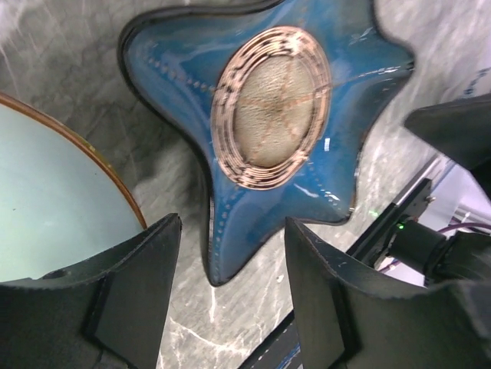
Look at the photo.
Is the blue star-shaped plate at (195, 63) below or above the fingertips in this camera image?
above
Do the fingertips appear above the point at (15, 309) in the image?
yes
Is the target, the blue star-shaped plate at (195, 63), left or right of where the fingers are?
left
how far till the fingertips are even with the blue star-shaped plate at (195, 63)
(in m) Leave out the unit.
0.052
